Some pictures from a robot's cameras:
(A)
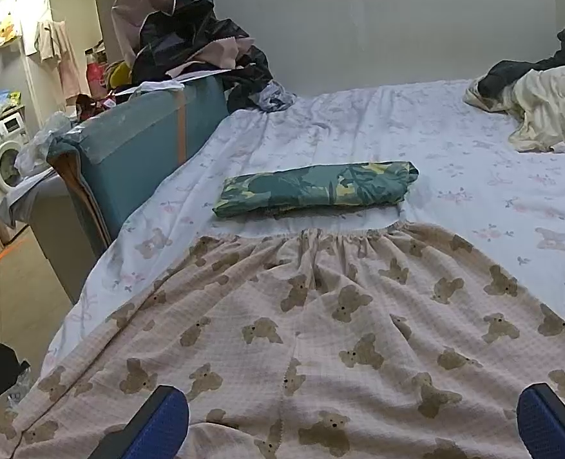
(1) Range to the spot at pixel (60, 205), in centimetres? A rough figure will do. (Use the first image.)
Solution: approx. 84 centimetres
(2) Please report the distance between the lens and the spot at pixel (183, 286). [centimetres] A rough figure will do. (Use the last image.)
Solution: approx. 49 centimetres
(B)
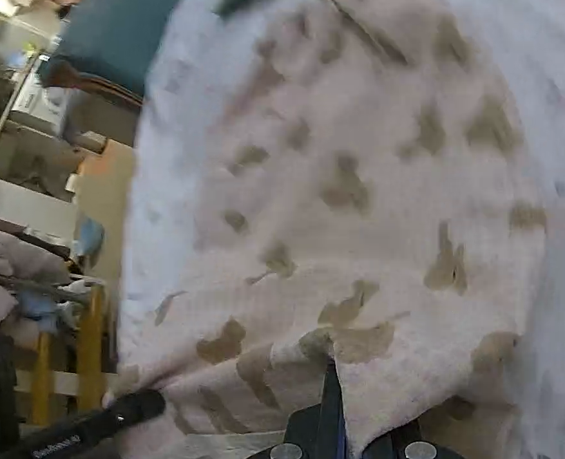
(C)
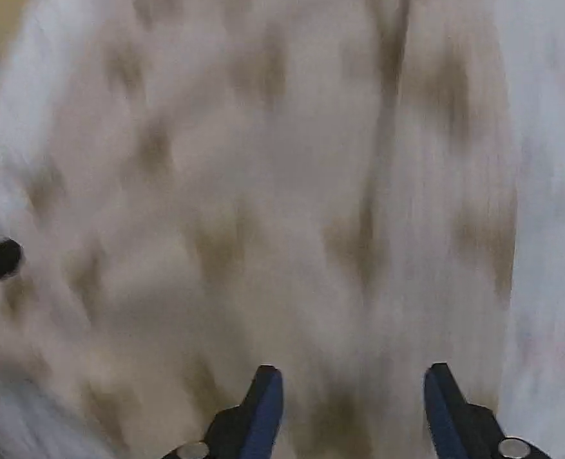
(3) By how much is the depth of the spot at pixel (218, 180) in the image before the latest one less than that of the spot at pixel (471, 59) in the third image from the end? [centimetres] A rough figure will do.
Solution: 113 centimetres
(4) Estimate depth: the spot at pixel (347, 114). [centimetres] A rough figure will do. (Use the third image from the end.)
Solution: approx. 118 centimetres
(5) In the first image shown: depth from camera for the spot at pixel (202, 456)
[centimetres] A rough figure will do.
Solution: approx. 27 centimetres
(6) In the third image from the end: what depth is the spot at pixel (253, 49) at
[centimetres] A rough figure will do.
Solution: approx. 138 centimetres
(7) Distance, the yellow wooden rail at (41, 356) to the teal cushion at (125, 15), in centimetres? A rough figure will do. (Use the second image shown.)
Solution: approx. 136 centimetres
